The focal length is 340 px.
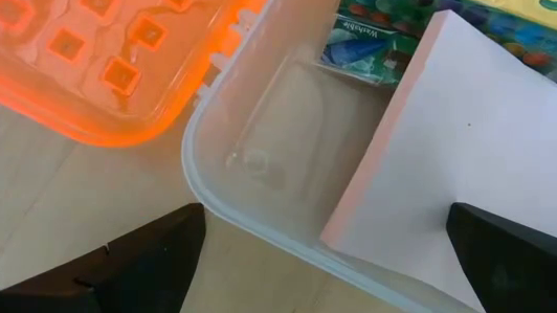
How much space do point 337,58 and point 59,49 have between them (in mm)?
88

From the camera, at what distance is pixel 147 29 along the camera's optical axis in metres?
0.110

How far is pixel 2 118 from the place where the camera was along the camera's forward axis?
0.328 feet

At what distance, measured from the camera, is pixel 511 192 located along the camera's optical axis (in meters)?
0.112

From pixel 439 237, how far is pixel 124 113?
10.9 centimetres

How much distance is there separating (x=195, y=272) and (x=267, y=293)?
2.3cm

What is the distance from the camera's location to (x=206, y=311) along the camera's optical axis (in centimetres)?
10.1

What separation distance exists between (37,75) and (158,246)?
0.068 metres

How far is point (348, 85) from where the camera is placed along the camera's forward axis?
0.118 meters

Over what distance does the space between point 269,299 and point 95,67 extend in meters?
0.089

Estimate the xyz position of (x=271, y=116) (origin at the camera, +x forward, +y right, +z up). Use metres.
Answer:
(0.113, -0.002, 0.013)

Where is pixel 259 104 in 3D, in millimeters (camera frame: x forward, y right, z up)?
(113, -6, 17)

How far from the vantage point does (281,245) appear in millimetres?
103

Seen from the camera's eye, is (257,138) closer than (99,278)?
No

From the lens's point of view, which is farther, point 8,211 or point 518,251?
point 8,211

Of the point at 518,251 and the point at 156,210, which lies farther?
the point at 156,210

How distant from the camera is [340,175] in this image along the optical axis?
4.50 inches

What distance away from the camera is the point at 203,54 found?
0.111m

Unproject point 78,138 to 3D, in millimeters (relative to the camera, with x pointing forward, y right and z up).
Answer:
(101, -58, 5)

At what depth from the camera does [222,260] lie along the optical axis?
0.103 m

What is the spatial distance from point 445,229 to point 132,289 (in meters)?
0.089
